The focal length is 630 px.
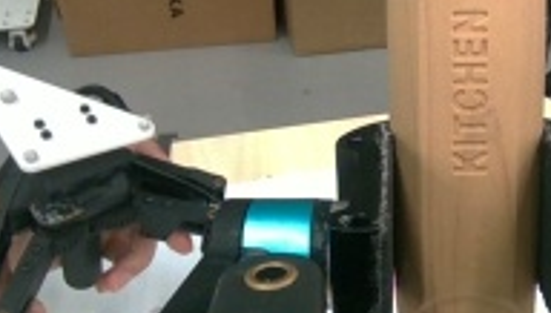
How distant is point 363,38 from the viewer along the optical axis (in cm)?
204.9

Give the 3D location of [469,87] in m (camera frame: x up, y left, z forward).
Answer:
(0.010, -0.028, 0.088)

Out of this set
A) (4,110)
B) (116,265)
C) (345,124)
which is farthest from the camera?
(345,124)

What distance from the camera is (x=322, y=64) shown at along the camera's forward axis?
2.02 m

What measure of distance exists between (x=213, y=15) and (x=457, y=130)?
6.692ft

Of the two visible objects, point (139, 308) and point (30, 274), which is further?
point (139, 308)

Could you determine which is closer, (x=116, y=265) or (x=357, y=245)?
(x=357, y=245)

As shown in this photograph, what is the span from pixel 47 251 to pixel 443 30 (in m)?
0.30

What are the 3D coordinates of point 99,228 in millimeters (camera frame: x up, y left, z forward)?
(-40, 95, 374)

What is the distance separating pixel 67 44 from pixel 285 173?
5.727 feet

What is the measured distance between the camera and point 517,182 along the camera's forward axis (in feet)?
0.30

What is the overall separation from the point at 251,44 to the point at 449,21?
2080 millimetres

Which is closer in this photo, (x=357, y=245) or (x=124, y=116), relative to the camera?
(x=357, y=245)

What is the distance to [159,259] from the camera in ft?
1.74

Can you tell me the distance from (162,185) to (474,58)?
0.31 metres

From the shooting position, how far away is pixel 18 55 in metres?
2.13

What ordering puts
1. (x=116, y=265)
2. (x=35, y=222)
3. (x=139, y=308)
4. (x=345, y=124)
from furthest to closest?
1. (x=345, y=124)
2. (x=139, y=308)
3. (x=116, y=265)
4. (x=35, y=222)

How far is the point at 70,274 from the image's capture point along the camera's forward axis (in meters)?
0.39

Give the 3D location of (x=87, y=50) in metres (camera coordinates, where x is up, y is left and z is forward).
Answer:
(0.333, 0.569, 2.095)

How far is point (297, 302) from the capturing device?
0.07m

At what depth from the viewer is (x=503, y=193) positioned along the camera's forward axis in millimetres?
90

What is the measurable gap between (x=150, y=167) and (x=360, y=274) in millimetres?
312

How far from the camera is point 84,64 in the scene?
2082 mm
